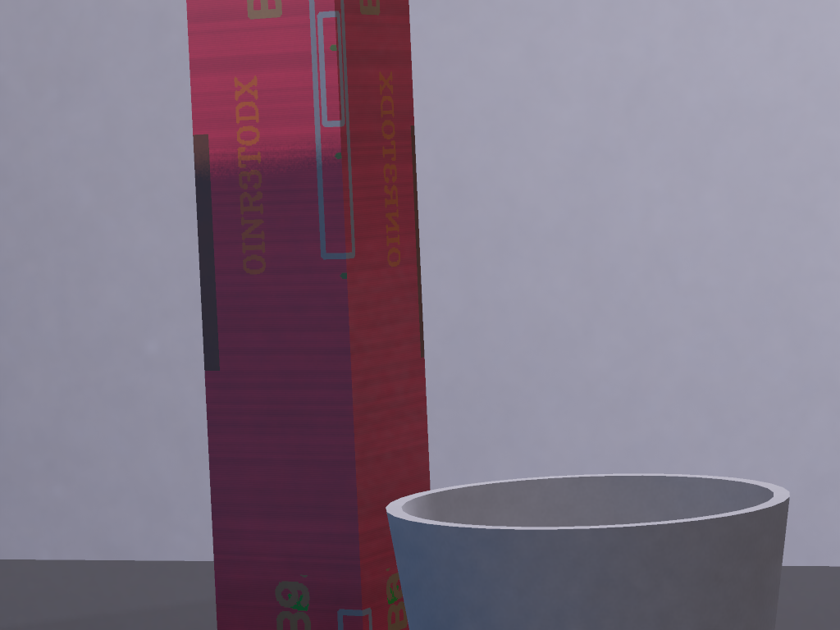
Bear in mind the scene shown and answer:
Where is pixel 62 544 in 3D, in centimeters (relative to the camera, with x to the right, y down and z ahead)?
(-44.8, 28.8, 343.4)

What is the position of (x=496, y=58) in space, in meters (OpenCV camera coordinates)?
(0.088, -0.294, 3.145)

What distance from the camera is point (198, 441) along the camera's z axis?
10.968 ft

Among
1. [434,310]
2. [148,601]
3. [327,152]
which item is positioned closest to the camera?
[327,152]

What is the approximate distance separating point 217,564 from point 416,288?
0.090m

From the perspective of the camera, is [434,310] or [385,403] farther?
[434,310]

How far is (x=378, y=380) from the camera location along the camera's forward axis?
0.709 m

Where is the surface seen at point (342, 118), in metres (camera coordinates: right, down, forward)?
(-0.020, -0.050, 0.694)

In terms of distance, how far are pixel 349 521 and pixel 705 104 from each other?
7.834ft

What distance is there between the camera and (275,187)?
70.3 centimetres

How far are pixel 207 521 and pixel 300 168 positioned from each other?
267.3cm

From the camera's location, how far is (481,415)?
318.6cm

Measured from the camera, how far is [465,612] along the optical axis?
494 mm

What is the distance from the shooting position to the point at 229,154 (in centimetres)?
70.9

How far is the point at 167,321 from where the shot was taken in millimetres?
3348

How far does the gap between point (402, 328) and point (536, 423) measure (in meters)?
2.446

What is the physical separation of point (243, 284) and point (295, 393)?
3.2 centimetres

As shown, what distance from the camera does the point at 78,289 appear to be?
3397mm

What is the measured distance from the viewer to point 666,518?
0.549 meters

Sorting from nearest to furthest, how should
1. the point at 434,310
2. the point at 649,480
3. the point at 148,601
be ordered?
the point at 649,480, the point at 148,601, the point at 434,310

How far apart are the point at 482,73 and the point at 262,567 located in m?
2.466
